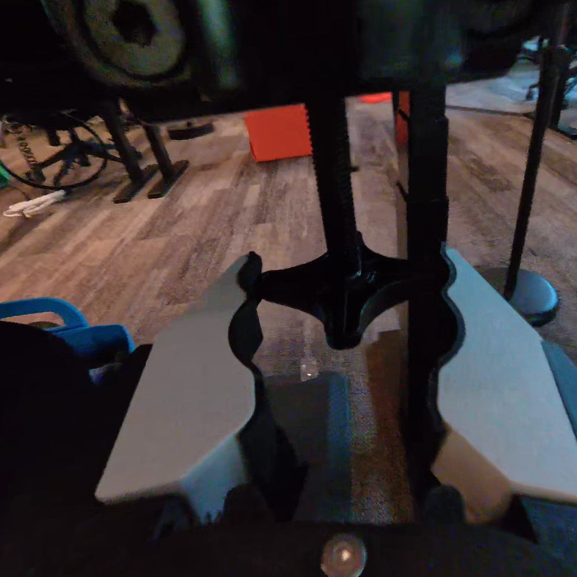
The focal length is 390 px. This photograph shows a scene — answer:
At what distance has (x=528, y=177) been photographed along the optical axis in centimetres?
78.1

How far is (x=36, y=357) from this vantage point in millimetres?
297

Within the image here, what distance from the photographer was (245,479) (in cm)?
7.5

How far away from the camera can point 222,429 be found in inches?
2.84

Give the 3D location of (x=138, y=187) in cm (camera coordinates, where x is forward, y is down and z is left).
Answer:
(230.6, -55.8, 78.4)

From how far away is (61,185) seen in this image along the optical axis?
2513 millimetres

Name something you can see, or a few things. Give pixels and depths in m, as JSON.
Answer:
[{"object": "orange box", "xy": [278, 132], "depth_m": 2.270}, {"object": "large hex bolt", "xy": [131, 22], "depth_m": 0.050}, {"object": "threaded rod", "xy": [333, 177], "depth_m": 0.103}, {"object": "round-based stand", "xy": [530, 297], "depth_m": 0.921}, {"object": "black star-shaped screw knob", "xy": [335, 291], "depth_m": 0.118}]

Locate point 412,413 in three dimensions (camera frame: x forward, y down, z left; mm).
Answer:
(662, 223, -230)

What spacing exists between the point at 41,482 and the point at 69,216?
237.4 cm

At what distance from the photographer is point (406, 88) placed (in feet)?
0.194

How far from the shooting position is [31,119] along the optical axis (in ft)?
8.052

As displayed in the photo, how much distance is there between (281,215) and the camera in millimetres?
1709
